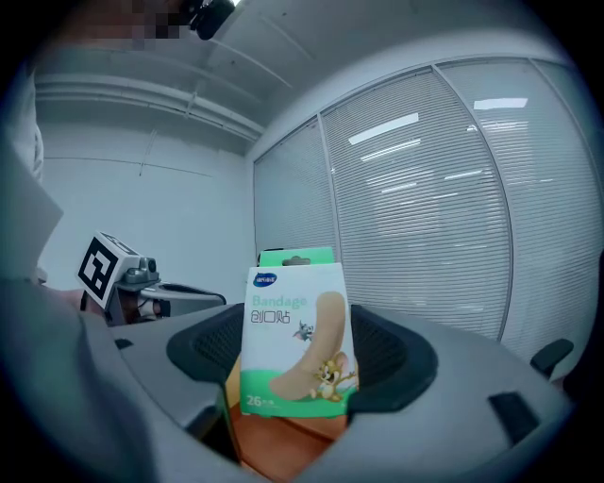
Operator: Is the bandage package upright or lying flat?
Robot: The bandage package is upright.
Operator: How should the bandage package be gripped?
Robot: Gently by its sides, without crushing it.
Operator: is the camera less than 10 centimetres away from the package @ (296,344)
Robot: yep
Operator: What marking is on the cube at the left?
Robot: It has a black and white square marker pattern.
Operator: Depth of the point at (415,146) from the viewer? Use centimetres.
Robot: about 65.7 centimetres
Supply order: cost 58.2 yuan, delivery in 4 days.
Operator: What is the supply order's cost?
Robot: 58.2 yuan
